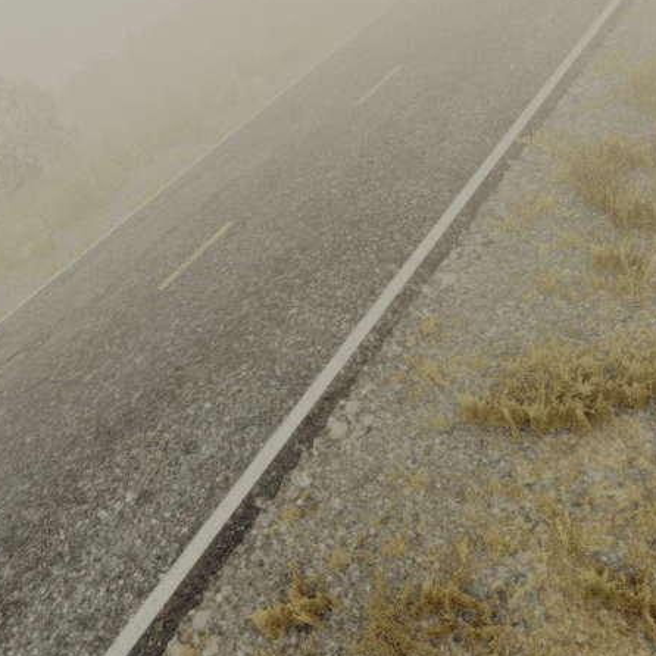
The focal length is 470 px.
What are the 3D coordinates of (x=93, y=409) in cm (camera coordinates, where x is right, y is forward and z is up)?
(-290, 563, -103)

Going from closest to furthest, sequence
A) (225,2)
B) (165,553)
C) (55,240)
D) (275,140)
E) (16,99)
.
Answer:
1. (165,553)
2. (275,140)
3. (55,240)
4. (16,99)
5. (225,2)

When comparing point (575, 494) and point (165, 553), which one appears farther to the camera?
point (165, 553)

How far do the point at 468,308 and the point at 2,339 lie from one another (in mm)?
7777

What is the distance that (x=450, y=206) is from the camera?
21.5ft

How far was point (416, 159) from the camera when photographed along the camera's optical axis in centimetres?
771

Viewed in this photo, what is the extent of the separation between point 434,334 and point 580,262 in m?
1.72

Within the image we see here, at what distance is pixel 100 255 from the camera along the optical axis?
9295 mm

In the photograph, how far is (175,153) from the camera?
522 inches

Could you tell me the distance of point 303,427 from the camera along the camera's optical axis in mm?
4585

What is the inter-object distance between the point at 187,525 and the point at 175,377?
6.65 feet

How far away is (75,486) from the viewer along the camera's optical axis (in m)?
4.79

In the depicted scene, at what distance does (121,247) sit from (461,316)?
270 inches

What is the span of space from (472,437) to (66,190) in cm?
1184

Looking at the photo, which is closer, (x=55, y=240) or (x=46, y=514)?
(x=46, y=514)

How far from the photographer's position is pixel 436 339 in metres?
5.07

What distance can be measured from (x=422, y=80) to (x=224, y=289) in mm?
6341

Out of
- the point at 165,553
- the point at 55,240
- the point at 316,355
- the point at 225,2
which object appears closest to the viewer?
the point at 165,553

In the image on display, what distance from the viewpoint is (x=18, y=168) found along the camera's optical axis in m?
14.8

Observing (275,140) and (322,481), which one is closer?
(322,481)

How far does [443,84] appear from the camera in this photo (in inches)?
373

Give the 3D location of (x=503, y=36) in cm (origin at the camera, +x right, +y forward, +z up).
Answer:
(350, 1030, 576)

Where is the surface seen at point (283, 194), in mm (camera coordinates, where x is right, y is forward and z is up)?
(-777, 8282, 2206)
